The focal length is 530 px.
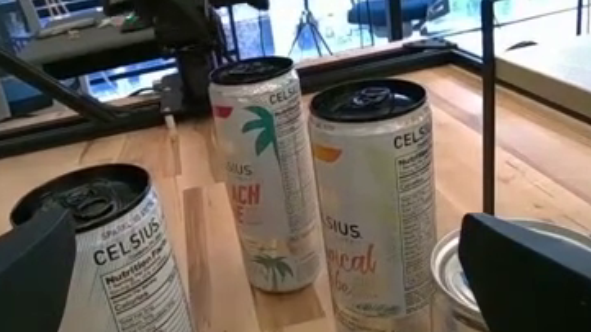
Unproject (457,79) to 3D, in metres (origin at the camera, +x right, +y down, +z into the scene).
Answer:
(0.218, -0.119, 0.749)

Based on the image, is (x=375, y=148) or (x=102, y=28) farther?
(x=102, y=28)

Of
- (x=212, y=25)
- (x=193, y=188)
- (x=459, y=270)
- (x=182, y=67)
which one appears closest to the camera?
(x=459, y=270)

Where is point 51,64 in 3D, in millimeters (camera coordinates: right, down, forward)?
(-523, -217, 1075)

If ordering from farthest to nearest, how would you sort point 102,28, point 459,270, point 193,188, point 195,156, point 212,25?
point 102,28 > point 195,156 > point 193,188 > point 212,25 > point 459,270

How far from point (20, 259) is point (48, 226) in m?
0.014

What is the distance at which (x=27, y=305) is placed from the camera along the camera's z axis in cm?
8.1

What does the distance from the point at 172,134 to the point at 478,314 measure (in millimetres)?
583

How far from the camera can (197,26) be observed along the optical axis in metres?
0.451

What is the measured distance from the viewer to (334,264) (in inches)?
10.96

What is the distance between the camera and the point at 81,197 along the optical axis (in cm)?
19.4

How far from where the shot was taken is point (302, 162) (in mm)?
346

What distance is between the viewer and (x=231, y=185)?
34.8 centimetres

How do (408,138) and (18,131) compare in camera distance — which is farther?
(18,131)

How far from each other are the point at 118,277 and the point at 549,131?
0.492 m

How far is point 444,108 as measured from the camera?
2.145 feet

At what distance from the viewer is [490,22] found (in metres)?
0.307

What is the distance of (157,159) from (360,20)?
294.7cm

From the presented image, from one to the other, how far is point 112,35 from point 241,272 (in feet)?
2.944

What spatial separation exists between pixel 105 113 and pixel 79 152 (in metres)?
0.077

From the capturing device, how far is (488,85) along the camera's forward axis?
0.324 meters

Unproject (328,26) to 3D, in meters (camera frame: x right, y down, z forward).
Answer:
(0.203, -0.901, 3.446)

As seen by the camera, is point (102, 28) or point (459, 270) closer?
point (459, 270)
